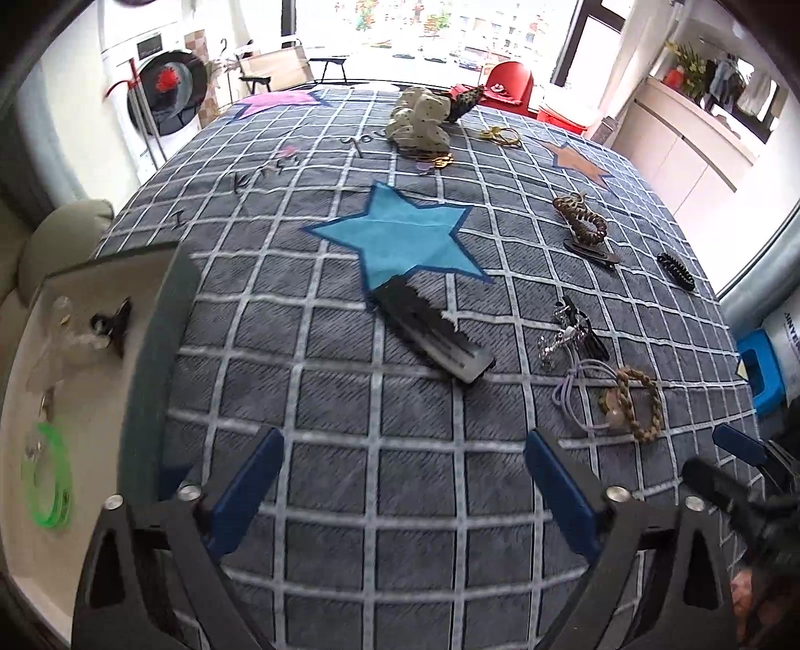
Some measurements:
[request] Calculate the distance from the black comb-style clip at (x=433, y=333) to the cream dotted scrunchie at (x=418, y=123).
[reply] 23.3 cm.
[request] Okay, the black comb-style clip at (x=433, y=333) versus the cream dotted scrunchie at (x=418, y=123): which one's closer to the camera?
[reply] The black comb-style clip.
[request] Depth of the grey checked cloth at (x=380, y=500) from the viewer?
[reply] 13.0 cm.
[request] how big is the black comb-style clip at (x=433, y=333) lengthwise
[reply] 7.8 cm.
